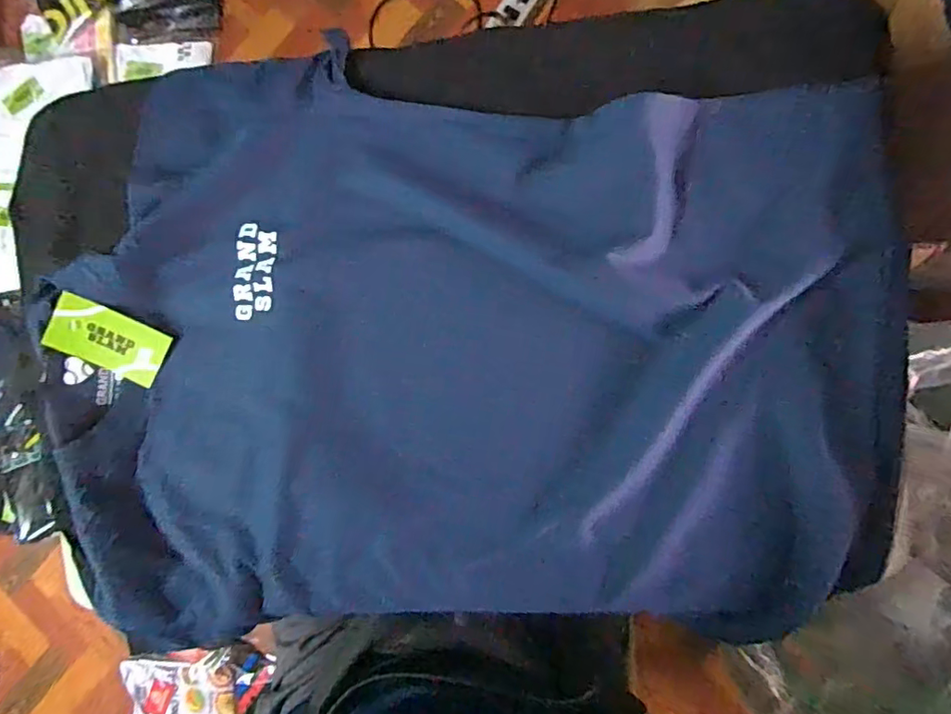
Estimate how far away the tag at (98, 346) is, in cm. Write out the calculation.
Edge pixels: (50, 316), (163, 362)
True span ≈ 10.5 cm
Span in the image = √((163 − 50)² + (362 − 316)²) = 122 px
Focal length ≈ 530 px
Depth = focal length × true span ÷ span in the image = 530 × 10.5 ÷ 122 = 45.6 cm
